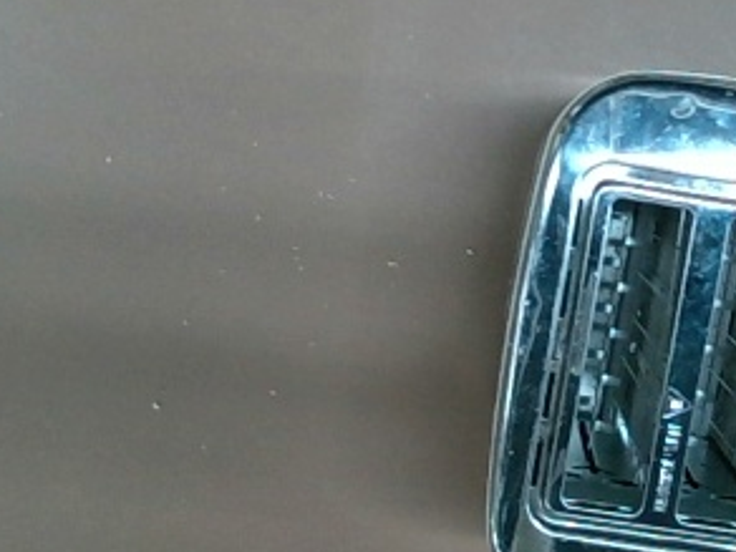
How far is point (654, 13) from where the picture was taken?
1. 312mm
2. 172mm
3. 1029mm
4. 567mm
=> 4
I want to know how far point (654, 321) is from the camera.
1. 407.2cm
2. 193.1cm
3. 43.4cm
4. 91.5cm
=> 3
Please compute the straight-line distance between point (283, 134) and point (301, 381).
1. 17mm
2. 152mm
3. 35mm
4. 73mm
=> 2
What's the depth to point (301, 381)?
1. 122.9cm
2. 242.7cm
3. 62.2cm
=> 3
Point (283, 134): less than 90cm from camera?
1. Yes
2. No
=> 1
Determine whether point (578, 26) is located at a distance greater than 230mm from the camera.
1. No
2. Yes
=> 2
